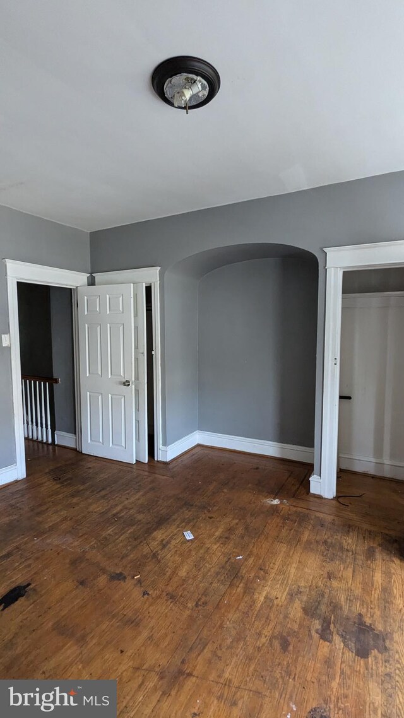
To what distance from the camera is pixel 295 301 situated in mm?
3891

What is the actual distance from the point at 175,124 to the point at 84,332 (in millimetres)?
2663

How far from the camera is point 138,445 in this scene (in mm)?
4027

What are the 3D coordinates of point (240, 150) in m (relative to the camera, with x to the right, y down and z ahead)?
(0.26, -1.42, 2.34)

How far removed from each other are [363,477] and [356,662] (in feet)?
7.28

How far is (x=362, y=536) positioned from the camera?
99.8 inches

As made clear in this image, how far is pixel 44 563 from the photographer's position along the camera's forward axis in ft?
7.40

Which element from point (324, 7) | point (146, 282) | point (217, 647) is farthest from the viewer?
point (146, 282)

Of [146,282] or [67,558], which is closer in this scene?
[67,558]

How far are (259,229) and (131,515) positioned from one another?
2.81m

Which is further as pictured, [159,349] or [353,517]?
[159,349]

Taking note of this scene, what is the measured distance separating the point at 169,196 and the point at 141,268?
959mm

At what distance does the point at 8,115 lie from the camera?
193 cm

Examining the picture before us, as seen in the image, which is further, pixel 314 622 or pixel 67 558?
pixel 67 558

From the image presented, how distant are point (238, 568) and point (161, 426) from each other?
6.51 ft

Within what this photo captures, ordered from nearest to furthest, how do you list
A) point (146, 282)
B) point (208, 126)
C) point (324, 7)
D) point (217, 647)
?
point (324, 7), point (217, 647), point (208, 126), point (146, 282)

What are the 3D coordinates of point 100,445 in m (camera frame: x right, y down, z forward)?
(-1.23, 1.05, 4.15)

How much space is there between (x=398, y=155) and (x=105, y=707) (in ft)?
11.5

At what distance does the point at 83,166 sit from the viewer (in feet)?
8.35

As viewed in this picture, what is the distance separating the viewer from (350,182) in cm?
283

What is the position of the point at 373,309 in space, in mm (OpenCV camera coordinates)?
(1745, -504, 3484)

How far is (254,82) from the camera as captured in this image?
5.60 feet

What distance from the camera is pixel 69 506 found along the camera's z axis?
9.86ft
